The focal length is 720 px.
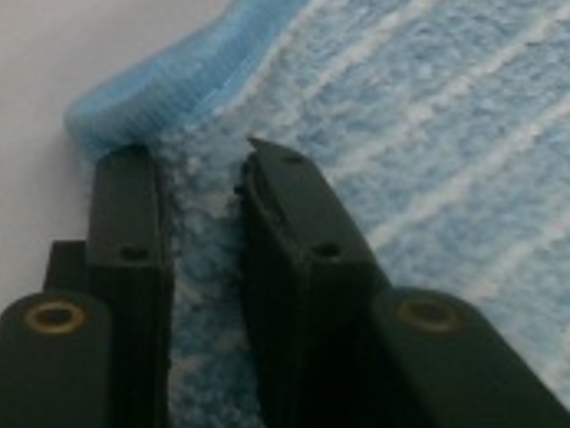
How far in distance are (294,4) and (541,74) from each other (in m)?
0.039

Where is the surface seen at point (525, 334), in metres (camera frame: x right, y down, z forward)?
(0.030, 0.015, 0.101)

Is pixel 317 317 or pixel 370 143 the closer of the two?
pixel 317 317

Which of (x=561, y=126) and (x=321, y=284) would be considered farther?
(x=561, y=126)

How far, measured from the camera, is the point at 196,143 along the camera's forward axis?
0.095 metres

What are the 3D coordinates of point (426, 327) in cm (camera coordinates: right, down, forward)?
(1.2, 1.0, 7.0)

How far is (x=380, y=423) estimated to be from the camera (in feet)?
0.229

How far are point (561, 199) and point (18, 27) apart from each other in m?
0.090

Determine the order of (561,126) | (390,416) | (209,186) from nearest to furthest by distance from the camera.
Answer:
(390,416), (209,186), (561,126)

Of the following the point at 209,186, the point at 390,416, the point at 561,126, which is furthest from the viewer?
the point at 561,126

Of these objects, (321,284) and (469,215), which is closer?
(321,284)

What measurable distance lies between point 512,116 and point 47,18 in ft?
0.253

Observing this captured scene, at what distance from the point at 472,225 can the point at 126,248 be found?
0.052 metres

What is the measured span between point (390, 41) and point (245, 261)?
4.4 cm

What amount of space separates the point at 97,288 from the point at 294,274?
0.78 inches

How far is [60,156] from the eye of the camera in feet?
0.372

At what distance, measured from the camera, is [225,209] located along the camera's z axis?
0.095 m

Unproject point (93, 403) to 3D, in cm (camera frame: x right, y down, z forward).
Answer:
(-1.5, 1.5, 5.6)

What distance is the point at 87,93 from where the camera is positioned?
117mm

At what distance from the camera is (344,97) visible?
106mm

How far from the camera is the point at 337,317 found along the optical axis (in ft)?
0.245

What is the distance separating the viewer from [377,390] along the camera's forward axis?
2.75 inches

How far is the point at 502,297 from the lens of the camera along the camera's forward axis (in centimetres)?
10.2
